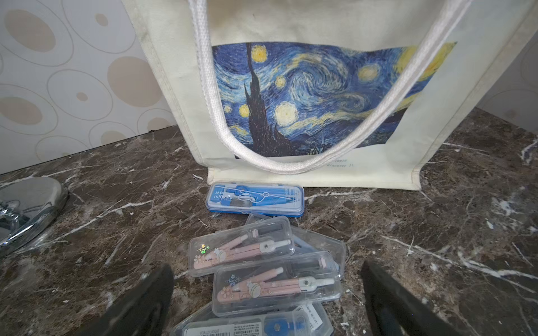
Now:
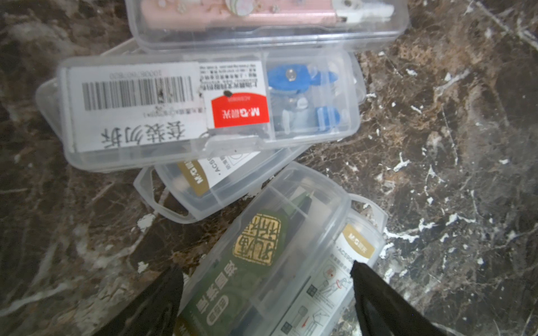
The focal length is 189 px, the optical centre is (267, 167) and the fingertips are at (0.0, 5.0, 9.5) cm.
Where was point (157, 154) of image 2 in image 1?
out of view
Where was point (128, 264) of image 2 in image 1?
out of view
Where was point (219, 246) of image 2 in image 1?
out of view
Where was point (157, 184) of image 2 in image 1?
out of view
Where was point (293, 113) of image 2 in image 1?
out of view
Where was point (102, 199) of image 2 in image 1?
out of view
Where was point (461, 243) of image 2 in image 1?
out of view
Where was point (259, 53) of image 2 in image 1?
[261, 316]
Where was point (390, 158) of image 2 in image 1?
out of view
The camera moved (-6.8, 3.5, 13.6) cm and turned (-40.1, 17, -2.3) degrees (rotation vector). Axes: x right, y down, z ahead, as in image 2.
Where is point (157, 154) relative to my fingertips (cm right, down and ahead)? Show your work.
Match in image 1: out of view, so can't triangulate
Depth by eye ≈ 7.6 cm
Right of the camera = (x − centre x) × depth / focal length = (157 − 267) × 7.6 / 189 = -4.4 cm
Down from the camera = (y − centre y) × depth / focal length = (154 − 167) × 7.6 / 189 = -0.5 cm
From the fingertips = (right, down, depth) − fingertips = (-4.4, -0.5, 7.6) − (0.0, 5.0, 9.5) = (-4.4, -5.5, -1.9) cm
Is that point where the fingertips would close? no
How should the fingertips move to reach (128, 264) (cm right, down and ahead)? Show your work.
Match in image 1: out of view, so can't triangulate
Depth by eye ≈ 10.3 cm
Right of the camera ≈ -7.6 cm
Down from the camera ≈ 5.0 cm
From the fingertips = (right, down, depth) − fingertips = (-7.6, 5.0, 10.3) − (0.0, 5.0, 9.5) = (-7.6, 0.0, 0.8) cm
Is that point where the fingertips would close? no
